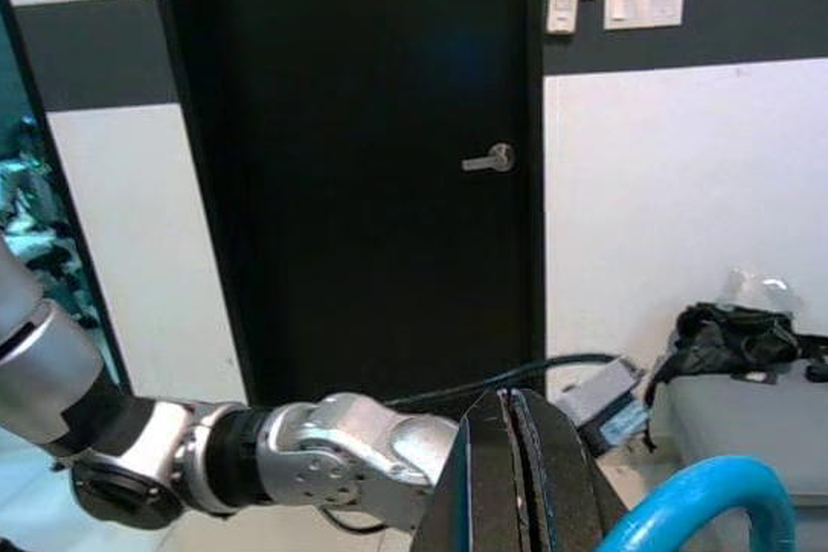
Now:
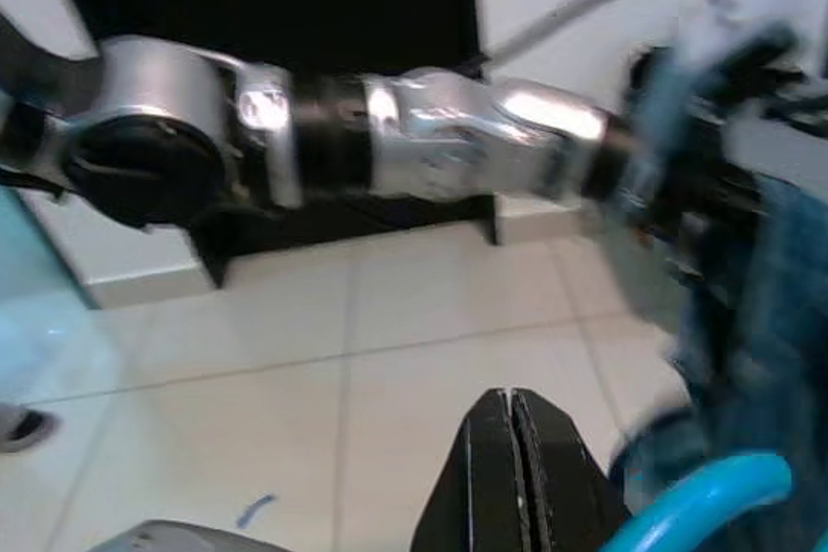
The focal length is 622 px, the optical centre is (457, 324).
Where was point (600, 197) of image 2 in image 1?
hidden
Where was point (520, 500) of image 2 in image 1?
on the gripper
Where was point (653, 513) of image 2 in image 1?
on the gripper
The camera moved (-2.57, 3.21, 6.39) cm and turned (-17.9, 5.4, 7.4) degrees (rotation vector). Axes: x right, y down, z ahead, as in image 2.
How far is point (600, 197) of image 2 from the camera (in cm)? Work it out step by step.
Same point in image 1: hidden, so can't triangulate
Depth by eye: about 32.1 cm
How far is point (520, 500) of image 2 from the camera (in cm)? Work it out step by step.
Same point in image 1: it moves with the camera, so can't triangulate
Depth by eye: about 7.5 cm
